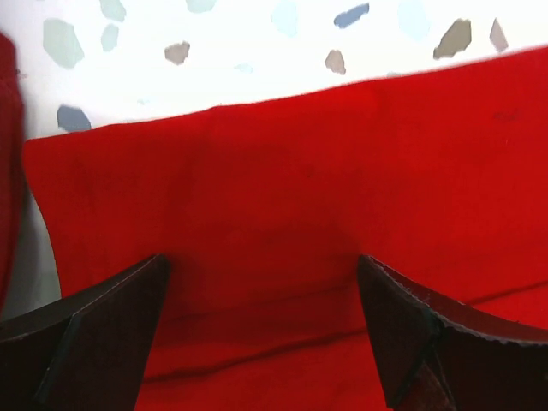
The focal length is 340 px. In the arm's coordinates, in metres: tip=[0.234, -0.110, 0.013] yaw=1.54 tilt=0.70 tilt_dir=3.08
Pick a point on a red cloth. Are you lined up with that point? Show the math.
Red cloth: at (417, 171)
Spot straight below the gripper: (261, 259)
Error right in the image ≈ 0.070 m
Error up in the image ≈ 0.041 m
Image right, in the arm's axes = (cos(yaw), sin(yaw)) = (cos(1.54), sin(1.54)) = (0.031, 1.000)
Image up, in the arm's axes = (-sin(yaw), cos(yaw)) = (-1.000, 0.031)
Move = error right × image right + error up × image up = 0.070 × (0.031, 1.000) + 0.041 × (-1.000, 0.031) = (-0.039, 0.071) m
New position = tip + move = (0.234, -0.110) + (-0.039, 0.071) = (0.195, -0.039) m
Distance to move = √((-0.039)² + 0.071²) = 0.081 m
Lined up (within 0.02 m)? 0.081 ≥ 0.02, so no
